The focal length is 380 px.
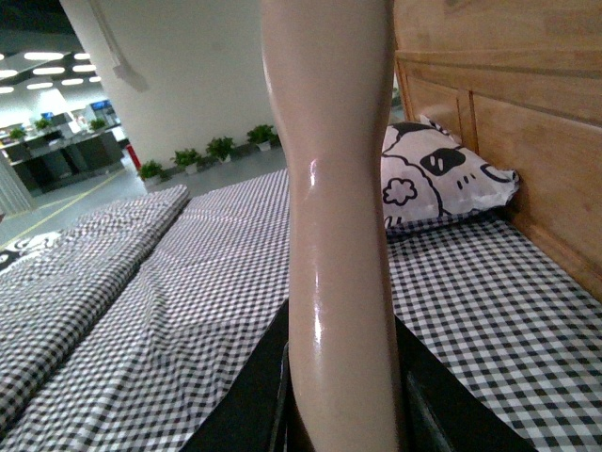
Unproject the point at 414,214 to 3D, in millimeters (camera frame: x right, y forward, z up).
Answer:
(233, 770, 34)

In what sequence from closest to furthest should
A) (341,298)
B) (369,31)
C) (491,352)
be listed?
(341,298) → (369,31) → (491,352)

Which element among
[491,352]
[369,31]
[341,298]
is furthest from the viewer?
[491,352]

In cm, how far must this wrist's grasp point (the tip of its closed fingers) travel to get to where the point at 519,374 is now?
47.8

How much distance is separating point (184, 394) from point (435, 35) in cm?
92.8

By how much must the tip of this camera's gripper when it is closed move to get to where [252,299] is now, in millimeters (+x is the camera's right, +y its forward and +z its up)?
(-114, 719, -129)

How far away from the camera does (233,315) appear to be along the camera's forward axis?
78.4 centimetres

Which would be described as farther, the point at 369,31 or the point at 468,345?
the point at 468,345

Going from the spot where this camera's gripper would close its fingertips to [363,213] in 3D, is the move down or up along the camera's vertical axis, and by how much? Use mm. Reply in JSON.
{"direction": "up", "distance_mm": 27}

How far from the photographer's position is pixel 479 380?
475mm

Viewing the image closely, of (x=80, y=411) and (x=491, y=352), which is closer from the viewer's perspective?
(x=491, y=352)

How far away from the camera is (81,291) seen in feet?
3.232

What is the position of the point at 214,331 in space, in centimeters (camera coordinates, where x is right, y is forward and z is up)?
(-17.3, 75.2, -20.4)

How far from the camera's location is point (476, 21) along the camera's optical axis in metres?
0.671

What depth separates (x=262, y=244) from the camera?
1.050m

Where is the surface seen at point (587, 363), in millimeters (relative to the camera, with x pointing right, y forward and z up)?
(346, 449, -160)

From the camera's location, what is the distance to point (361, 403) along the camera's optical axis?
0.230 ft

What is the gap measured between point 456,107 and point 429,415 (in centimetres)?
93.0

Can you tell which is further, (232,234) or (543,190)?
(232,234)

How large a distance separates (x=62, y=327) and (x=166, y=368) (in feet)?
1.143

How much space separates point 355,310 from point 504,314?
0.569m

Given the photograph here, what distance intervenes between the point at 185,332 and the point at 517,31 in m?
0.797

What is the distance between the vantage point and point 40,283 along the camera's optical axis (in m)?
1.099

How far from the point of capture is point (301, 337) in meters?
0.078

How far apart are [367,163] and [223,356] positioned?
0.649 meters

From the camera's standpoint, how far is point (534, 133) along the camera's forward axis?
591 millimetres

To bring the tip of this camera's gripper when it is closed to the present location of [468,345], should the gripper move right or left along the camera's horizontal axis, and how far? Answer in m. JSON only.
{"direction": "right", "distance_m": 0.230}
